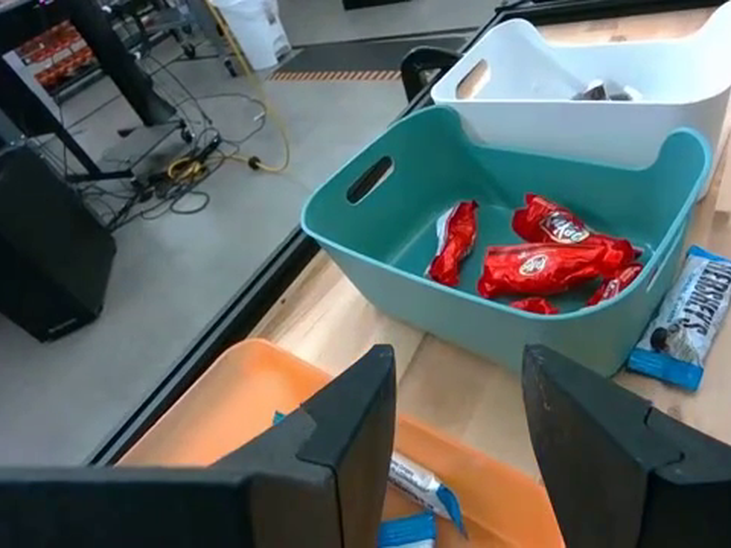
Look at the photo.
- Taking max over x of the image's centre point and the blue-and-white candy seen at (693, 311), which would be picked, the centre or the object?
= the object
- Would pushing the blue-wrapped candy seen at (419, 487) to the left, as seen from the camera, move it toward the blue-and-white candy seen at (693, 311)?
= no
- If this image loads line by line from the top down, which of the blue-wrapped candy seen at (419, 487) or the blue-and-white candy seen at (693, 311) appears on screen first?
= the blue-and-white candy
